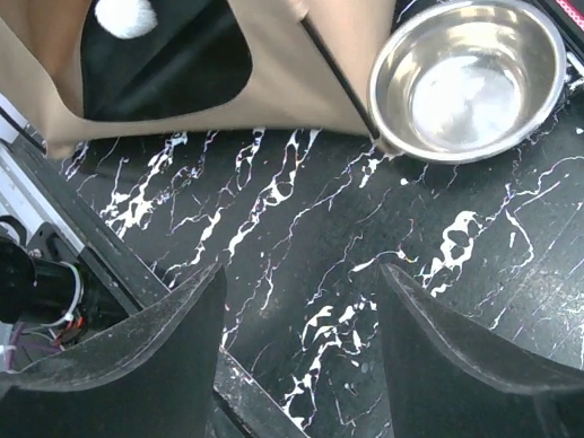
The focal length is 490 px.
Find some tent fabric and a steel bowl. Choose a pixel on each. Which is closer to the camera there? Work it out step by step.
Tent fabric: pixel (17, 37), depth ~ 41.9 cm
Steel bowl: pixel (469, 64), depth ~ 37.6 cm
Comparison: 37.6 < 41.9
Closer: steel bowl
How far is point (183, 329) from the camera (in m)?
0.10
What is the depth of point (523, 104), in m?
0.34
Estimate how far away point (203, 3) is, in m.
0.42
